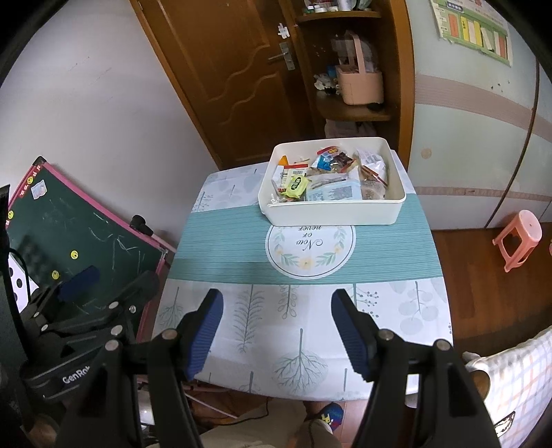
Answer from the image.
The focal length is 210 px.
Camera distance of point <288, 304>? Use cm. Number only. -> 39
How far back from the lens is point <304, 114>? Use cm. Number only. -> 120
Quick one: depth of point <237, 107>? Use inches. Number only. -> 47
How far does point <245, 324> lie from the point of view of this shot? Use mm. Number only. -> 384
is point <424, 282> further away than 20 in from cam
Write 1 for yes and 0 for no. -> 0
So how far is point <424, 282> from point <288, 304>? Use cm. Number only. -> 27
